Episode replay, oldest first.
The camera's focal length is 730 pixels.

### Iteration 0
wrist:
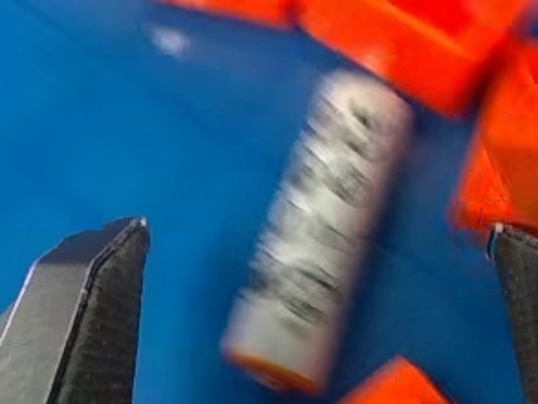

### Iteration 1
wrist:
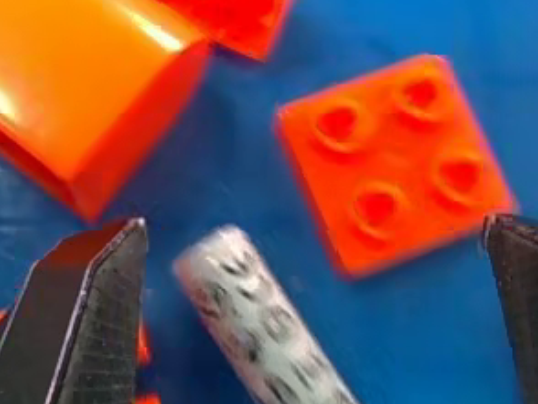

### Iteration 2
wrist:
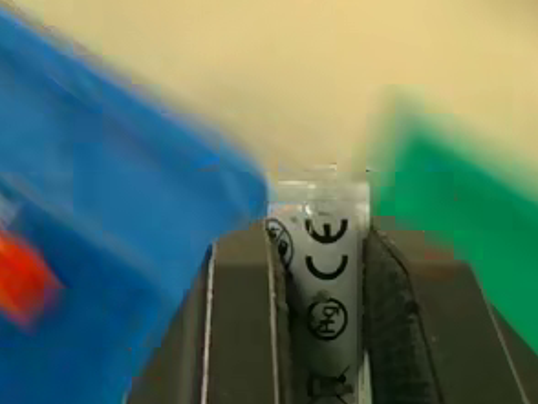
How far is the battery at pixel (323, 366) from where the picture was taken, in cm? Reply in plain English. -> 9.2 centimeters or so.
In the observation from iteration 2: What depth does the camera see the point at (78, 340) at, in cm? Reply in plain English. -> 20.1 centimeters, roughly.
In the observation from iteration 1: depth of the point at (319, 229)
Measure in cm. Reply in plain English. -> Around 13.2 centimeters.
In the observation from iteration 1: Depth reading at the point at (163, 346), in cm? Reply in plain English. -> I'd say 12.7 centimeters.
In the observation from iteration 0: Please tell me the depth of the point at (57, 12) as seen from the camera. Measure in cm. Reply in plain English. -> Estimated at 15.4 centimeters.
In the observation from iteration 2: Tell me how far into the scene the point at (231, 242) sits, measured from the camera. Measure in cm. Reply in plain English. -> The point at (231, 242) sits about 8.4 centimeters away.
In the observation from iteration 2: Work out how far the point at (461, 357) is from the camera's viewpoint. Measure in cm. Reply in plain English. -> 6.6 centimeters.
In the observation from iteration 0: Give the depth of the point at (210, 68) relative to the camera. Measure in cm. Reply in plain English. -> I'd say 14.5 centimeters.
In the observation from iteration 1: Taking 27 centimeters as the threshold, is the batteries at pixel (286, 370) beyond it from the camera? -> No.
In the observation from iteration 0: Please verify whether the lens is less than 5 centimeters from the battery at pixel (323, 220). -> No.
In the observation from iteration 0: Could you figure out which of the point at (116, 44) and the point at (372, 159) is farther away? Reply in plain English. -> My answer is the point at (116, 44).
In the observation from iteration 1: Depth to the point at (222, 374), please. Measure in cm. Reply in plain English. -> Approximately 12.8 centimeters.
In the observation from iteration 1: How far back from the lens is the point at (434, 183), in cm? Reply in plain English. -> Roughly 12.8 centimeters from the viewpoint.
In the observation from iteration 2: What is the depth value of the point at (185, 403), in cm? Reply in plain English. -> Close to 6.2 centimeters.
